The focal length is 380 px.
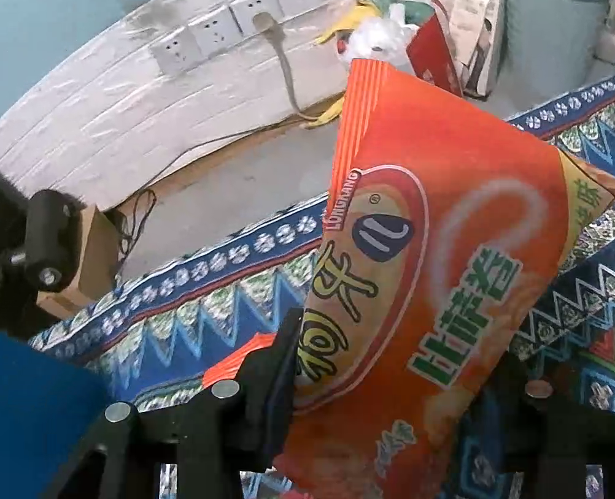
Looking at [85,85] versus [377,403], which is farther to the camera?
[85,85]

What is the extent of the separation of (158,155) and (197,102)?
0.541 ft

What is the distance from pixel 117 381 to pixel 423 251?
23.1cm

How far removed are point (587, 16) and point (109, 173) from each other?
3.484 ft

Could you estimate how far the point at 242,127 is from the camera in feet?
2.66

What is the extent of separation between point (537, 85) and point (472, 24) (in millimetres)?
210

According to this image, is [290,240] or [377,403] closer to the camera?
[377,403]

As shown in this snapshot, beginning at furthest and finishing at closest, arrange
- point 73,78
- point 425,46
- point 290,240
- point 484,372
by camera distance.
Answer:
point 73,78
point 425,46
point 290,240
point 484,372

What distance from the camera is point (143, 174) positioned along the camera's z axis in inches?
32.84

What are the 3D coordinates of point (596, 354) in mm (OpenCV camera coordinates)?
(152, 61, 153)

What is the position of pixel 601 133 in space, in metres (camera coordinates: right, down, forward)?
(0.194, -0.076, 0.186)

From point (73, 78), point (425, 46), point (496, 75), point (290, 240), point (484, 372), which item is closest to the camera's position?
point (484, 372)

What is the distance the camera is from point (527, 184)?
8.2cm

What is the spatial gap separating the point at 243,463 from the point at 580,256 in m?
0.20

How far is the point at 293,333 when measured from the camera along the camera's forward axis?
104 millimetres

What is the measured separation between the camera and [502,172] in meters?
0.09

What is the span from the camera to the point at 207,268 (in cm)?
22.7

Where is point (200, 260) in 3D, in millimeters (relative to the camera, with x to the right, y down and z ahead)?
(-67, 8, 230)

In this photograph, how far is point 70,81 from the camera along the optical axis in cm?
58.9

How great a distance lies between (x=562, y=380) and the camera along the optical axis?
0.508 ft

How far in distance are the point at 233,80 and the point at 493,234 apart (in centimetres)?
73.9

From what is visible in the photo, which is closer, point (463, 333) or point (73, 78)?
point (463, 333)

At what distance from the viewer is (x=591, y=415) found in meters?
0.06
